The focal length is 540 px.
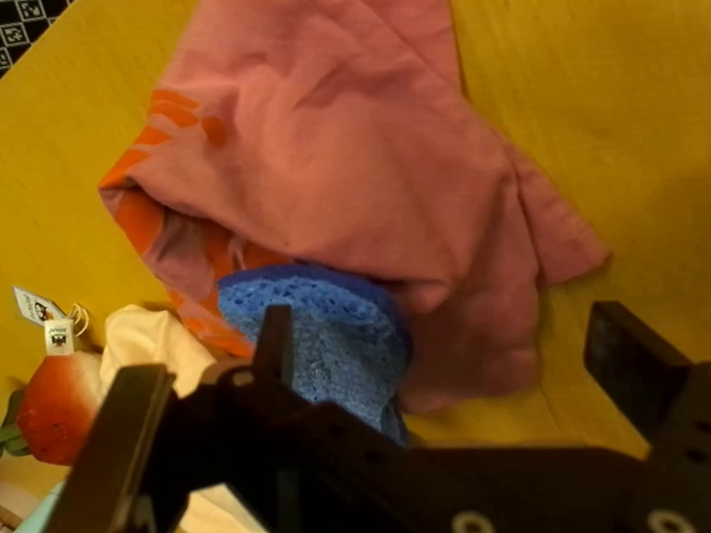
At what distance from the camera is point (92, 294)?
376 millimetres

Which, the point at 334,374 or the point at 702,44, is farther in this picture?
the point at 334,374

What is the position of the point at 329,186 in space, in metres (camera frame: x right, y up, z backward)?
(-0.009, 0.029, -0.198)

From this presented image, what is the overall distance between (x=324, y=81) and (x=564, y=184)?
0.103m

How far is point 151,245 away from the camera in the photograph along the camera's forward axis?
20.0 cm

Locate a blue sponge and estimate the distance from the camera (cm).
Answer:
(346, 348), 19.6 cm

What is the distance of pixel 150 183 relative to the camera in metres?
0.185

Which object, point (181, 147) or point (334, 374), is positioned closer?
point (181, 147)

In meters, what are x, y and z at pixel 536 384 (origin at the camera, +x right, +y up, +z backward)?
(0.090, -0.059, -0.273)

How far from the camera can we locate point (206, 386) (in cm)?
11.6

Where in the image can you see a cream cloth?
(149, 340)

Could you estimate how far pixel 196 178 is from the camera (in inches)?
7.44

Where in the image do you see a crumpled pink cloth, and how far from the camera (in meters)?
(330, 163), 0.201 meters

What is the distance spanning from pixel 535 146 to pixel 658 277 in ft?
0.245

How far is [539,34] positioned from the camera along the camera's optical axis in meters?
0.192

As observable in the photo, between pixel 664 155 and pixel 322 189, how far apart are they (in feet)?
0.410

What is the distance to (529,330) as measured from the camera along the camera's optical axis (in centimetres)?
24.4

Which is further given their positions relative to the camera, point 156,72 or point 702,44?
point 156,72

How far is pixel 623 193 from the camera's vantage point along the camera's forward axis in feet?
0.694

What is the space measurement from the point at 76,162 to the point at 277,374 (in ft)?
0.854

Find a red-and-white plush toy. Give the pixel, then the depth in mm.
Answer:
(61,407), 361 mm
